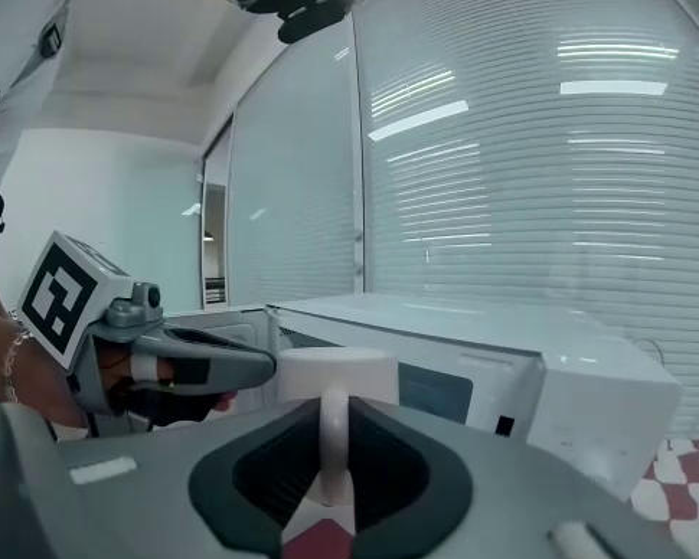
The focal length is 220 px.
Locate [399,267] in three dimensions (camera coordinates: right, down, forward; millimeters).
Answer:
(166, -41, 707)

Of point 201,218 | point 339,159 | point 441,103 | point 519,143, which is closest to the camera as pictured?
point 519,143

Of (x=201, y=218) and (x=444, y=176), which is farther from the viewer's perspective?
(x=201, y=218)

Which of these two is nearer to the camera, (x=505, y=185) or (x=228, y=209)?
(x=505, y=185)

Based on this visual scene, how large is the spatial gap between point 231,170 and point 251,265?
901 millimetres

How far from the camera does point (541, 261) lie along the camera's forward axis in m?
0.44

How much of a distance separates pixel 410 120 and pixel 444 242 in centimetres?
43.8

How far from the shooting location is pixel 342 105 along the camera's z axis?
2.693 feet

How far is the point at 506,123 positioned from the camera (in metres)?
0.45

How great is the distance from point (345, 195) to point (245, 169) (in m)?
1.03

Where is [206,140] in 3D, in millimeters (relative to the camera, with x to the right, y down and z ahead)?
(-1717, -1732, 2140)

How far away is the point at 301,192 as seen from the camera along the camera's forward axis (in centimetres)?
100.7

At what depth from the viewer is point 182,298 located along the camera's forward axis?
227.7 centimetres

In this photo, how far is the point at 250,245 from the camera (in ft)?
4.48

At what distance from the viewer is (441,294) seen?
615mm

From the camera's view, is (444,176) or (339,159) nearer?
(444,176)

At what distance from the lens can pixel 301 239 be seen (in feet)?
3.32

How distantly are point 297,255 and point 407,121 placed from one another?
726 millimetres

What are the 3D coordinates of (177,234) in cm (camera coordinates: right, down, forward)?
(-207.8, -58.7, 222.1)

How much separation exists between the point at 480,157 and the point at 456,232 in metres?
0.22

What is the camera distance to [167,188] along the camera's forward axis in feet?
6.88

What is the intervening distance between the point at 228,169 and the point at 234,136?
296 millimetres

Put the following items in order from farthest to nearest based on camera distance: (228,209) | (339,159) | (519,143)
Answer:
(228,209), (339,159), (519,143)
